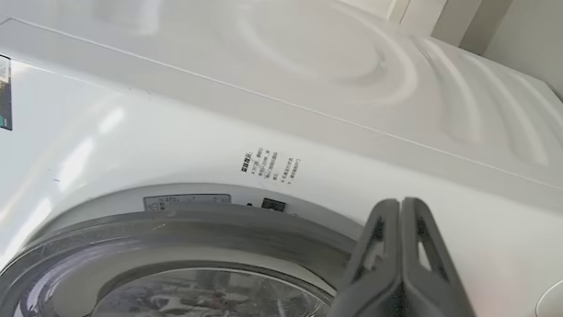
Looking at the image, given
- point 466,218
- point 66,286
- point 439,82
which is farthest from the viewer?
point 439,82

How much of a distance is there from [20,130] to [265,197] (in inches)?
8.30

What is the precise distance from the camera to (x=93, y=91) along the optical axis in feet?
1.311

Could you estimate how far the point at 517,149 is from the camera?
48.5 centimetres

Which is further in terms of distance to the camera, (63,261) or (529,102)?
(529,102)

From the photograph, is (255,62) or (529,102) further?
(529,102)

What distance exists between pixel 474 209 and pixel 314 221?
0.157 m

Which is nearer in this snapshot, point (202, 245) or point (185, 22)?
point (202, 245)

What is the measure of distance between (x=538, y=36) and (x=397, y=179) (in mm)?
691

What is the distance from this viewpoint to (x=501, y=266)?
0.459 m

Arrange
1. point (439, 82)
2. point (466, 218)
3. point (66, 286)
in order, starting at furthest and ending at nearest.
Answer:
point (439, 82) → point (66, 286) → point (466, 218)

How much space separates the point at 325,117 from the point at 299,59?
112 millimetres

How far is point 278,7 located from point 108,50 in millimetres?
265

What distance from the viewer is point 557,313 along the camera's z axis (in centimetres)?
49.4

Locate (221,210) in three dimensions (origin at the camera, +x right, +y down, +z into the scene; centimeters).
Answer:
(-4.9, 4.5, 41.3)

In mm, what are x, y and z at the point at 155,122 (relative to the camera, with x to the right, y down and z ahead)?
(-103, -30, 410)

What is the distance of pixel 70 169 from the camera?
17.81 inches

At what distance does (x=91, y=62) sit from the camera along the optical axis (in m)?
0.408

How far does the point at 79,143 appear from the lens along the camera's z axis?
0.434 metres

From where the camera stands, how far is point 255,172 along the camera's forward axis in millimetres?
427

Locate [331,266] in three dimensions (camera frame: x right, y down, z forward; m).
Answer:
(0.048, 0.102, 0.429)

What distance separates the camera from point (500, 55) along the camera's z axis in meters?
1.014

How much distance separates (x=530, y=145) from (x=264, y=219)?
0.335m
